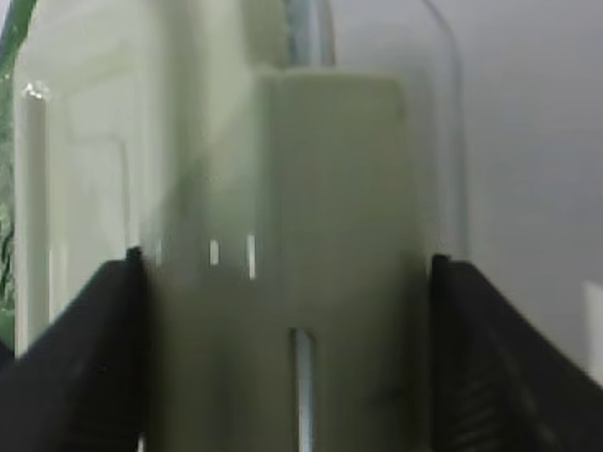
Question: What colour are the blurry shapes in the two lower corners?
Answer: They are black.

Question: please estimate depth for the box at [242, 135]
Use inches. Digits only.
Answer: 3.7

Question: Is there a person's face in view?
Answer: No, no face is visible.

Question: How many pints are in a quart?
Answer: Two pints

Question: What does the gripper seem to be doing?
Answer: Handling or reaching for an object

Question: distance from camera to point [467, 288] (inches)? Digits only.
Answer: 4.2

